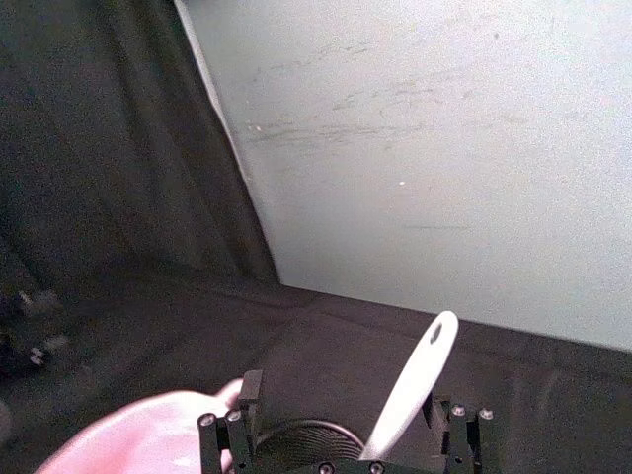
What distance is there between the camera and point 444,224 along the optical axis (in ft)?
2.298

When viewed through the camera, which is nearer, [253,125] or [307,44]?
[307,44]

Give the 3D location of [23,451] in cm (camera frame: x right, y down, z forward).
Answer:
(-30.2, 22.1, 39.9)

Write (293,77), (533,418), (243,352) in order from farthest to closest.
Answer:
(293,77) > (243,352) > (533,418)

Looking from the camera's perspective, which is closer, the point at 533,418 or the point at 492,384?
the point at 533,418

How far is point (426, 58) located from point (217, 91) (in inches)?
18.66

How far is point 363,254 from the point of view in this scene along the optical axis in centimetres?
84.6

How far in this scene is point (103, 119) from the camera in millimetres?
780

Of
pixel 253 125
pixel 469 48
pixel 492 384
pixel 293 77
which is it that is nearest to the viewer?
pixel 492 384

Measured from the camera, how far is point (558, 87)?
50.6 cm

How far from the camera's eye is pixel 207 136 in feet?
2.823

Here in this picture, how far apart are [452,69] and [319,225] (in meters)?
0.427

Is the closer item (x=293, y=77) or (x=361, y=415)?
(x=361, y=415)

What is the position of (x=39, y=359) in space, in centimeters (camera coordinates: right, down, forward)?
(-26.9, 12.0, 37.7)

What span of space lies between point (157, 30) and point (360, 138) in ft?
1.538

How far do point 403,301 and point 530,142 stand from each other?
420mm

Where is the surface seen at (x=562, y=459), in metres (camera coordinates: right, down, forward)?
(0.171, 0.154, 0.267)

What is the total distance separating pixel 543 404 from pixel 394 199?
47.9cm

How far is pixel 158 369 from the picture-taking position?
46.7 cm

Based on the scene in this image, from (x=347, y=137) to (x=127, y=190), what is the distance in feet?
1.594

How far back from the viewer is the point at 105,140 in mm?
791

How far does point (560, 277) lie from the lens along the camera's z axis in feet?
2.073

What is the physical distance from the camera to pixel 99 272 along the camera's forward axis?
80.1 cm
